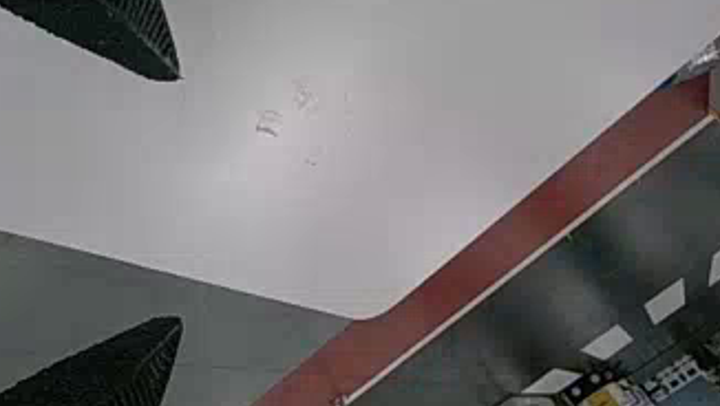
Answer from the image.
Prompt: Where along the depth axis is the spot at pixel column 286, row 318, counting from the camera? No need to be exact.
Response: 215 centimetres

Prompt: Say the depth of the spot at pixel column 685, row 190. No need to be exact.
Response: 342 centimetres

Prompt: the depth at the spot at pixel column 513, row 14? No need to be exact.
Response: 33 centimetres

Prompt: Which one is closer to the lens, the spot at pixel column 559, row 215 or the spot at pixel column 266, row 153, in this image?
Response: The spot at pixel column 266, row 153

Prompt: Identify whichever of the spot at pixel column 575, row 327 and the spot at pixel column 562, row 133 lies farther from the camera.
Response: The spot at pixel column 575, row 327

